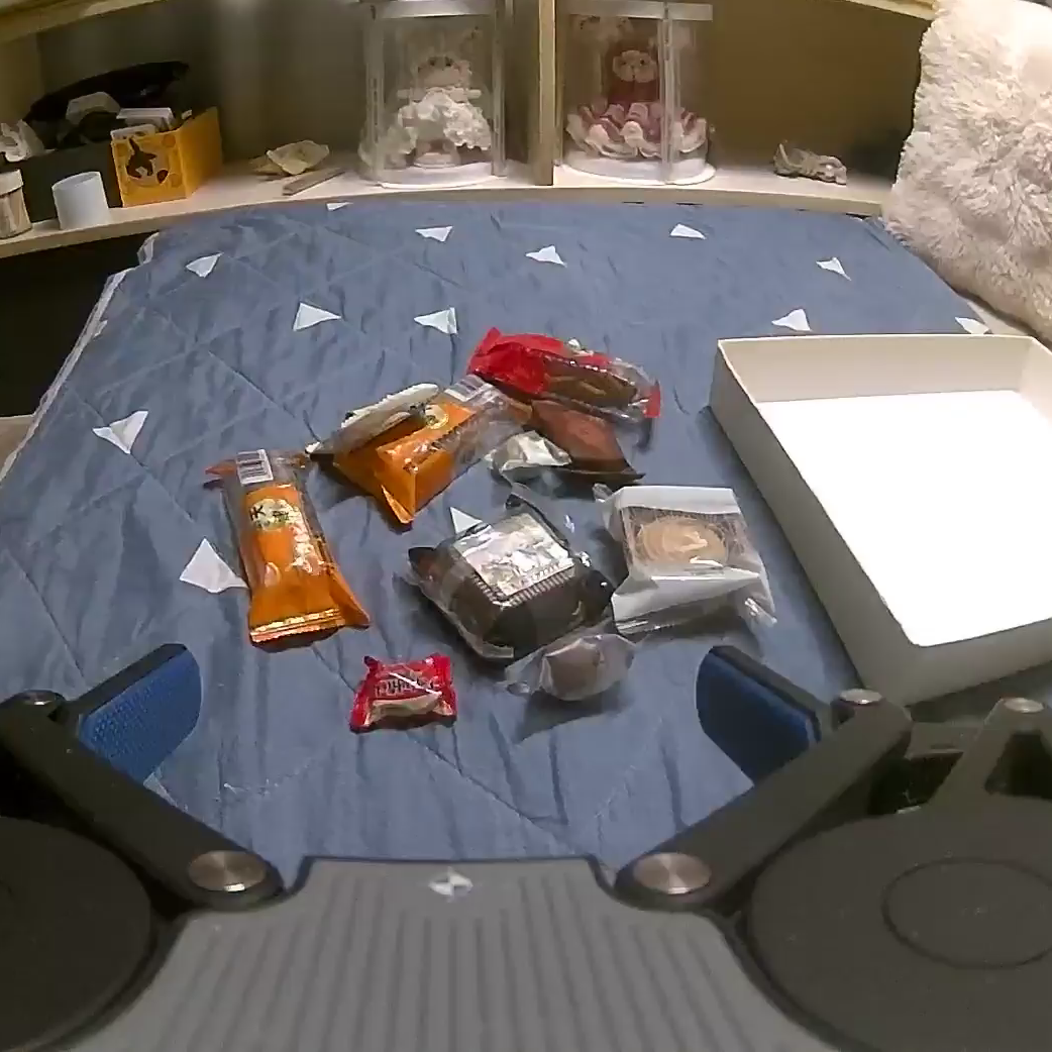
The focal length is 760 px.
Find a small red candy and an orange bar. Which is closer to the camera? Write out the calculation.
Small red candy: at (406, 692), depth ≈ 31.0 cm
Orange bar: at (295, 560), depth ≈ 35.0 cm
Compare the depths: 31.0 < 35.0
Closer: small red candy
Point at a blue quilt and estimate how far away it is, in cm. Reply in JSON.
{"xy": [270, 306], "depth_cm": 57.9}
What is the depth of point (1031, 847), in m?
0.050
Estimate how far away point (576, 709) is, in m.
0.312
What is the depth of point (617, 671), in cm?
30.6
